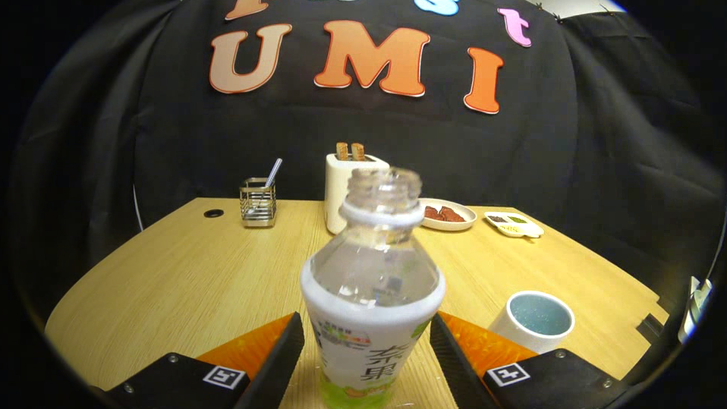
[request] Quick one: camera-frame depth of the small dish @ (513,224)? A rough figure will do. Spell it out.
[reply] Sixty centimetres.
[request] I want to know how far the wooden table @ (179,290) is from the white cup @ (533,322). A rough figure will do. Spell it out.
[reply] Forty-four centimetres.
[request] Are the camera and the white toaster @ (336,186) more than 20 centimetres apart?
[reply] Yep.
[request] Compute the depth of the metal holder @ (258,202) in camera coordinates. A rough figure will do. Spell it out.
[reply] Forty-six centimetres.
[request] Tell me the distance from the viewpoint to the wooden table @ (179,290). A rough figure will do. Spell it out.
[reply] Twenty-five centimetres.
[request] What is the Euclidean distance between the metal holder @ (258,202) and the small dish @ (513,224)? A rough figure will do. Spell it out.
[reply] Sixty-four centimetres.
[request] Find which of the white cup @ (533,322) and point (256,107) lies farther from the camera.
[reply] Point (256,107).
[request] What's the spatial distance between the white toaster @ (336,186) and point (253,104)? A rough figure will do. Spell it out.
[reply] Forty-five centimetres.
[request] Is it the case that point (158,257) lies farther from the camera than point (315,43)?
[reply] Nope.
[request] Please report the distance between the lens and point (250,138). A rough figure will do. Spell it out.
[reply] Sixty-six centimetres.
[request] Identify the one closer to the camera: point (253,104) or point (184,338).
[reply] Point (184,338).
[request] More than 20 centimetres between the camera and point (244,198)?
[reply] Yep.
